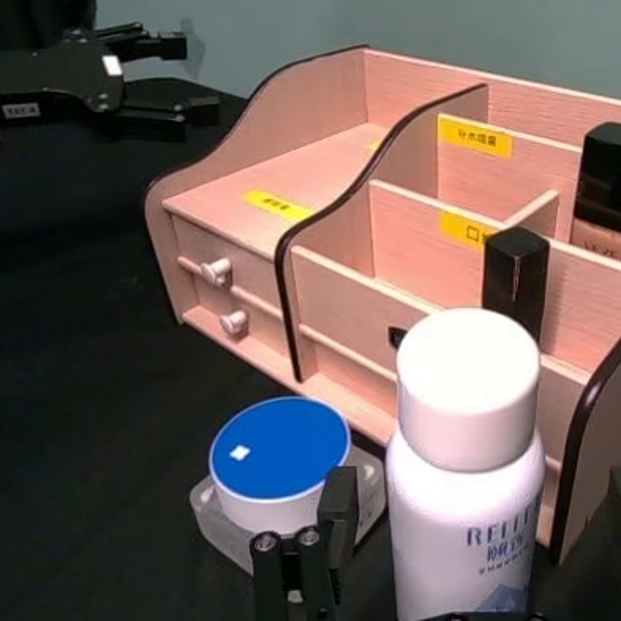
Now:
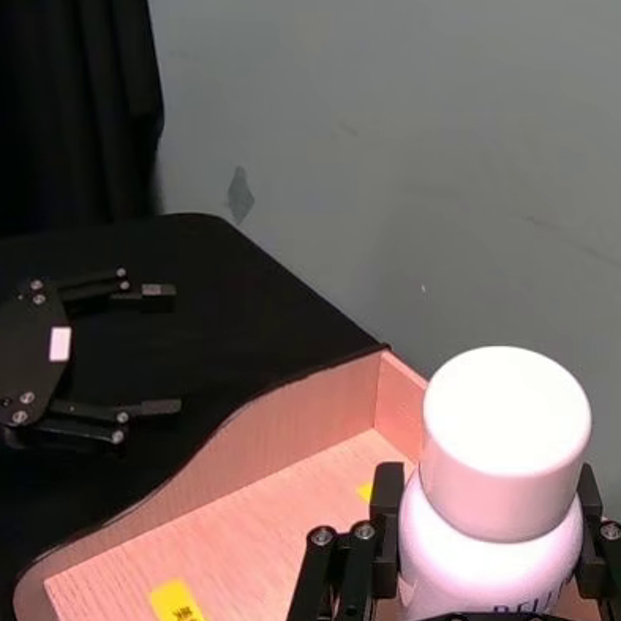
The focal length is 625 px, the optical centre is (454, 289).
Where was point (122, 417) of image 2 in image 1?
[178, 108]
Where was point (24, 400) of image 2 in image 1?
[102, 97]
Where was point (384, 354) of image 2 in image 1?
[365, 50]
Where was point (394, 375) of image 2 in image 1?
[377, 63]
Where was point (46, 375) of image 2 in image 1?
[114, 84]
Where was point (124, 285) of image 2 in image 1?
[143, 33]
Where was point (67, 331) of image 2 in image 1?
[114, 58]
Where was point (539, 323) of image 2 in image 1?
[480, 51]
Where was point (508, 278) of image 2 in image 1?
[448, 23]
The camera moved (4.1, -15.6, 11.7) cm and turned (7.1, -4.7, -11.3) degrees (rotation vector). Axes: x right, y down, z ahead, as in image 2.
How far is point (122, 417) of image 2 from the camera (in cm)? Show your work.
Same point in image 1: (178, 108)
Lens distortion: small
With the camera's turn undone = (178, 108) rotated by (-7.1, 4.7, 11.3) degrees = (275, 151)
Shift in y = 151 - 417 = -266 px
Pixels from centre = 151 - 289 = -138 px
Depth = (focal length × move down - pixels from centre × move ahead) / shift = (625 × (-15.6) - (-138) × 11.7) / (-266) = (-9750 - (-1614.6)) / (-266) = -8135.4 / (-266) = 30.6 cm
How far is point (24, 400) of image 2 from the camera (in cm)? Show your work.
Same point in image 1: (102, 97)
Lens distortion: small
With the camera's turn undone = (102, 97) rotated by (-7.1, 4.7, 11.3) degrees = (210, 129)
Shift in y = 129 - 400 = -271 px
Pixels from centre = 129 - 289 = -160 px
Depth = (focal length × move down - pixels from centre × move ahead) / shift = (625 × (-15.6) - (-160) × 11.7) / (-271) = (-9750 - (-1872)) / (-271) = -7878 / (-271) = 29.1 cm
